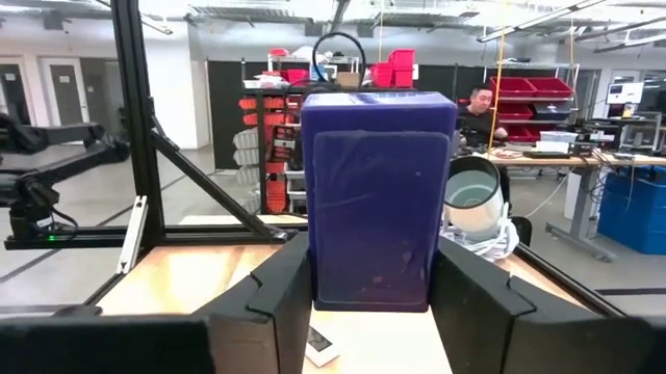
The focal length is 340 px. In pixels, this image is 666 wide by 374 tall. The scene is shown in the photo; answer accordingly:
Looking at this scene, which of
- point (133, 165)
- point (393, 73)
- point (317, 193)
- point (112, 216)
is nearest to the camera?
point (317, 193)

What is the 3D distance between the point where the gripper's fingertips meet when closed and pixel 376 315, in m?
0.396

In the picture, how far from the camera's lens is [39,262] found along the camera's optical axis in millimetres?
2327

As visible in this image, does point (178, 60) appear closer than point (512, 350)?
No

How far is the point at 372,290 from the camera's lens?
9.2 centimetres

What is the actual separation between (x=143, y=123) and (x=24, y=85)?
543.9 centimetres

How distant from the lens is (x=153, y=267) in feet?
1.944

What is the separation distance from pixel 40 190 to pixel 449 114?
0.823 m

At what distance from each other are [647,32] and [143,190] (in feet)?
21.501

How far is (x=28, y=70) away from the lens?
4.343 m

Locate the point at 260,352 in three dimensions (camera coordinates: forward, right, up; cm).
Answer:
(5.2, -1.1, -2.6)

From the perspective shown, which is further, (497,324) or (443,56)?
(443,56)

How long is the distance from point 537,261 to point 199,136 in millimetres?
5126

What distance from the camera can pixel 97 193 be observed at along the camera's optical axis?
3561 mm

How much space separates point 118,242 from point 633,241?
3409mm

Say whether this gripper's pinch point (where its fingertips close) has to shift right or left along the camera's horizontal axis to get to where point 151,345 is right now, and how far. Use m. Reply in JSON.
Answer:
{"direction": "left", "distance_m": 0.030}

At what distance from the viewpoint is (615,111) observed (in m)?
4.438

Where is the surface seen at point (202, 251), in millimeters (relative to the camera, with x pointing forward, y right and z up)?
(654, -258, -124)

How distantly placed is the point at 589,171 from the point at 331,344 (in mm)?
2978

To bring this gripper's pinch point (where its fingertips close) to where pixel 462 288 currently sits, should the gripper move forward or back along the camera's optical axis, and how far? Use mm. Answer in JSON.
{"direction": "back", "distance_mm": 34}

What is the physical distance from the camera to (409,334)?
1.412ft

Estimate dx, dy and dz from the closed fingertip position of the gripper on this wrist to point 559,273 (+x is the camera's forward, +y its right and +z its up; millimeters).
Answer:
(445, 364, -124)

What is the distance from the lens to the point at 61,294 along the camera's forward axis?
194.7 cm

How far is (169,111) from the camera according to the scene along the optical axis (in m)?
4.927

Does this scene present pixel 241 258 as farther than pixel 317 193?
Yes

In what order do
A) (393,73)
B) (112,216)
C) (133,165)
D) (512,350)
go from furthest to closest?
(112,216), (393,73), (133,165), (512,350)

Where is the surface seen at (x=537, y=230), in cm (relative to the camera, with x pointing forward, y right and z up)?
(300.3, 182.6, -37.6)
